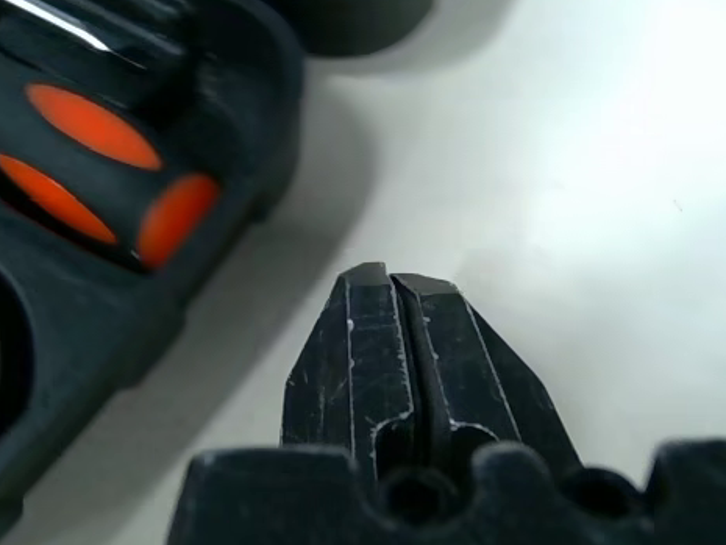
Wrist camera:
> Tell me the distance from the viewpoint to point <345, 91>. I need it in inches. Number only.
6.0
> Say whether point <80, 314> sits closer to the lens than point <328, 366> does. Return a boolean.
False
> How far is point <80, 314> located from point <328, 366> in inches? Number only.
2.3
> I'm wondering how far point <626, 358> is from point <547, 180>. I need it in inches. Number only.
1.7
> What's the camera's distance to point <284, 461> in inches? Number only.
2.5
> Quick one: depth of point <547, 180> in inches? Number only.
5.7
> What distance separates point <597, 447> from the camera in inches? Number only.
4.5
